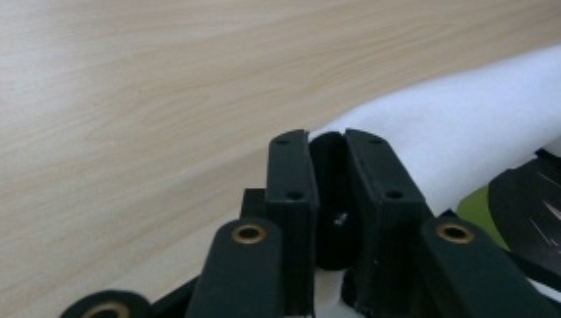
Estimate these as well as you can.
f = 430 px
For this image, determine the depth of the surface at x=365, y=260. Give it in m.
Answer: The depth is 0.080 m.
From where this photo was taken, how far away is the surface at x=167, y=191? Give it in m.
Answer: That's 0.183 m.
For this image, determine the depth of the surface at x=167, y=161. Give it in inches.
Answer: 7.6 in, roughly.
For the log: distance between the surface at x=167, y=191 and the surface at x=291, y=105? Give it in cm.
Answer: ~8.2 cm
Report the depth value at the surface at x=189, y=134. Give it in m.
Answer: Depth: 0.205 m.
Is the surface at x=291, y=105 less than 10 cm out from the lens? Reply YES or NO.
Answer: NO
